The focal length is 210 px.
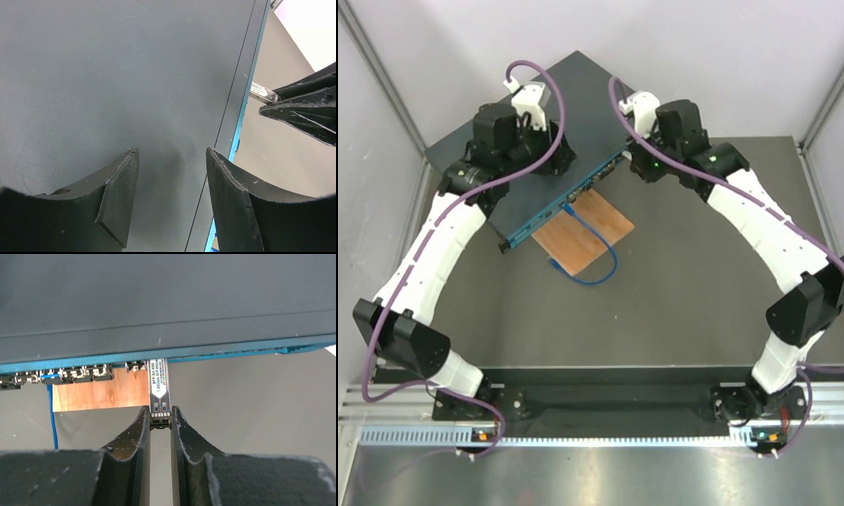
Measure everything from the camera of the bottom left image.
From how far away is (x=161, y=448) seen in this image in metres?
0.415

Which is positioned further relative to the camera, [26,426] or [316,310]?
[26,426]

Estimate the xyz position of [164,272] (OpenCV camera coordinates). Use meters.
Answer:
(-0.002, -0.070, 0.130)

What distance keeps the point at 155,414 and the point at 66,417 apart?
340mm

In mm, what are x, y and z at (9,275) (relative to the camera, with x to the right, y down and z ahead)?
(-96, -65, 124)

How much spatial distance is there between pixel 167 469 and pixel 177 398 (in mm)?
144

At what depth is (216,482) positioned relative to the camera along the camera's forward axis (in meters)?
0.033

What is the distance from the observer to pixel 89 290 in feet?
0.415

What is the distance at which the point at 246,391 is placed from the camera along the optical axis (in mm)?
445

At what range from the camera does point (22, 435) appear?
396mm

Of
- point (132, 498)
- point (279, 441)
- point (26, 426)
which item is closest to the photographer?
point (132, 498)

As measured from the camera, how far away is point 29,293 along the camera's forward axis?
124 millimetres

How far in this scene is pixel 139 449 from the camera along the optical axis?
0.250 ft

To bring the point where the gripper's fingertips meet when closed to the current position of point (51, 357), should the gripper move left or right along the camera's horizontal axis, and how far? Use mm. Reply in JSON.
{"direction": "left", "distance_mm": 66}

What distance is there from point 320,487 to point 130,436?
0.072m

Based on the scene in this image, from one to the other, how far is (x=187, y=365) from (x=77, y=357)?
33.2cm

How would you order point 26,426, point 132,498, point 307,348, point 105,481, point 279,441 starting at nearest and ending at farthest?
point 105,481
point 132,498
point 307,348
point 26,426
point 279,441

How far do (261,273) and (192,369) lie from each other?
0.309 meters

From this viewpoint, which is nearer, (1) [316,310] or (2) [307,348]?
(1) [316,310]

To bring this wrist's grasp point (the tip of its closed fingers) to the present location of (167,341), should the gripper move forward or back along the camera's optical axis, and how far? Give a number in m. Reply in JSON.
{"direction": "back", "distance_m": 0.022}

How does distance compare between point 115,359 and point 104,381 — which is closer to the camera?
point 115,359

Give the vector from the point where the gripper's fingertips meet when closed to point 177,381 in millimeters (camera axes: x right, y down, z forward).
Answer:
(24, -21, 285)

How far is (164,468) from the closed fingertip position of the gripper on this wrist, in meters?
0.303

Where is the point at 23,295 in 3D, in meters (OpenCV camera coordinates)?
(-0.088, -0.053, 0.124)

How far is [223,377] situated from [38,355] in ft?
1.242

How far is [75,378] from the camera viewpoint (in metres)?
0.142

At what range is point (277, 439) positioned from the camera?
1.434ft
